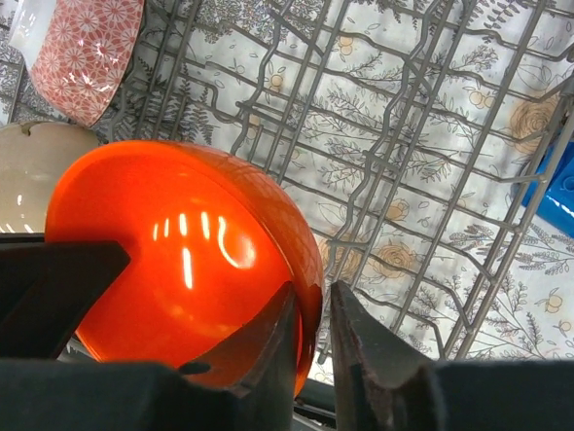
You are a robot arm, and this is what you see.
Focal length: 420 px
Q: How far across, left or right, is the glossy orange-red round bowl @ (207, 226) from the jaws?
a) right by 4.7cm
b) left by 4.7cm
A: b)
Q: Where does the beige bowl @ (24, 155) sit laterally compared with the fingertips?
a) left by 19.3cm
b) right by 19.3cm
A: a)
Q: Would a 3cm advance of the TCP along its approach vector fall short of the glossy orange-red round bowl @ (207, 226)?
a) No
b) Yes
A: b)
